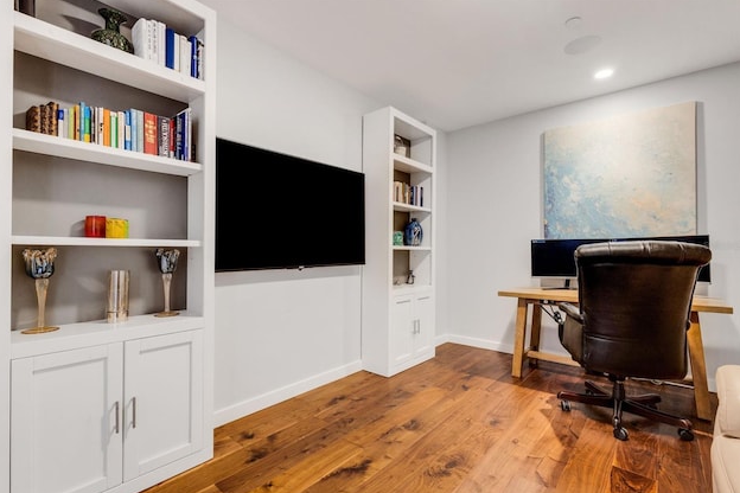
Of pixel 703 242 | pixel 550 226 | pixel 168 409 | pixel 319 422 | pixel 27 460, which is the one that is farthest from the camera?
pixel 550 226

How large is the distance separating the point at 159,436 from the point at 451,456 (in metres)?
1.43

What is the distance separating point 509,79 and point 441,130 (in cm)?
132

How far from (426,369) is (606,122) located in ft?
9.15

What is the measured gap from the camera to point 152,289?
1918 millimetres

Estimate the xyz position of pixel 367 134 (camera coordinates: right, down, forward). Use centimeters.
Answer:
(-3, -101, 322)

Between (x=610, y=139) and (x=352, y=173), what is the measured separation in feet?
7.74

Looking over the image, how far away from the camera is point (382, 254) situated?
310cm

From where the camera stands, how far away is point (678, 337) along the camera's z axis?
78.9 inches

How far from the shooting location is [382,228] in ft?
10.2

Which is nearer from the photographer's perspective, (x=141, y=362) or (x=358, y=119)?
(x=141, y=362)

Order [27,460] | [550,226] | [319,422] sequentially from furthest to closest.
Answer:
[550,226] → [319,422] → [27,460]

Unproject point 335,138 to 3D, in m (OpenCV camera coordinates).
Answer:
(-0.30, -0.93, 3.05)

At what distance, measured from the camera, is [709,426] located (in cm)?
224

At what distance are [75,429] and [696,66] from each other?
179 inches

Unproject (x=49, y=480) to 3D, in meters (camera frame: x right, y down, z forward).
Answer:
(-1.23, 0.89, 1.36)

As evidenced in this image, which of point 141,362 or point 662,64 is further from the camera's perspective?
point 662,64

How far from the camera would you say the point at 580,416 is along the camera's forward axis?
235 centimetres

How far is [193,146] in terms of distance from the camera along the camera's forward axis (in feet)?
6.17

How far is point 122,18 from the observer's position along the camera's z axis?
1.67 m

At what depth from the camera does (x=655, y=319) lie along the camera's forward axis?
1.98 metres

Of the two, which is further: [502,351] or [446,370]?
[502,351]

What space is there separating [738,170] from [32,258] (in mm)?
4418
